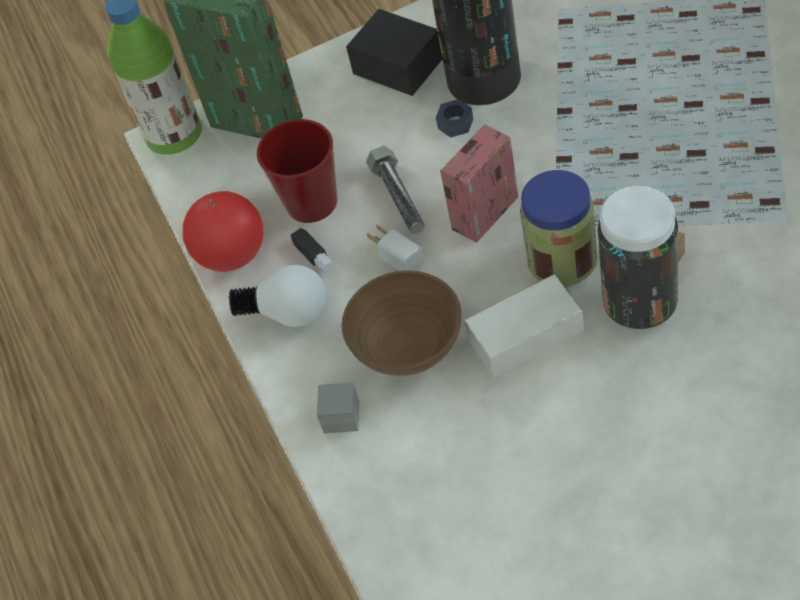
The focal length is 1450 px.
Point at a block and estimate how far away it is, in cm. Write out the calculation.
Pixel: (524, 325)
Endpoints: (475, 350), (573, 300)
Span in pixels = sqrt((573 - 475)^2 + (350 - 300)^2) = 110 px
Actual span: about 9.5 cm
Depth = focal length * actual span / span in pixels = 1450 * 9.5 / 110 = 125.2 cm
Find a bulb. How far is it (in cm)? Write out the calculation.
Pixel: (283, 297)
Endpoints: (229, 296), (325, 296)
Span in pixels = 325 - 229 = 96 px
Actual span: about 8.8 cm
Depth = focal length * actual span / span in pixels = 1450 * 8.8 / 96 = 132.9 cm
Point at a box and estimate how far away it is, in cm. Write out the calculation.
Pixel: (480, 183)
Endpoints: (449, 217), (511, 148)
Span in pixels = sqrt((511 - 449)^2 + (217 - 148)^2) = 93 px
Actual span: about 8.6 cm
Depth = focal length * actual span / span in pixels = 1450 * 8.6 / 93 = 134.1 cm
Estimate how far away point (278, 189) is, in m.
1.357
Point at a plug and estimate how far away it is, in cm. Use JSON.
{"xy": [311, 249], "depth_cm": 136.1}
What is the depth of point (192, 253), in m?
1.345
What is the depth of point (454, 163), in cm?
129.9
